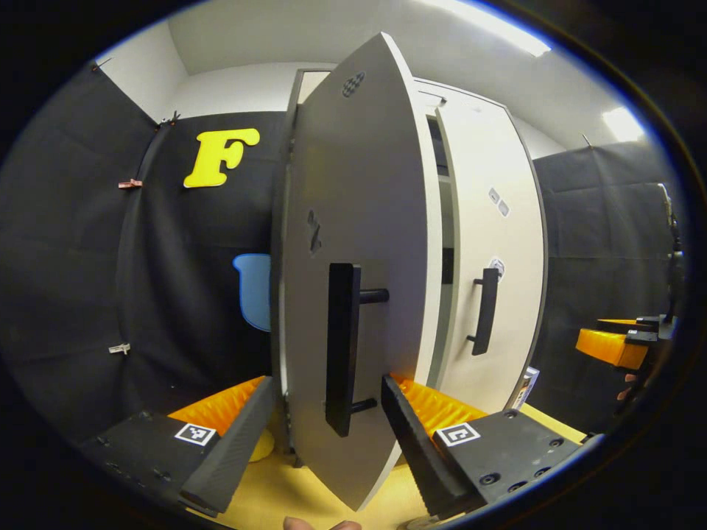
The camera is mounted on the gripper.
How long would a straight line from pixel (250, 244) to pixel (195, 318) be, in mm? approximately 401 mm
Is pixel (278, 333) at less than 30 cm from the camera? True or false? false
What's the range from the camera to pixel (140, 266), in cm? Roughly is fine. approximately 63 cm
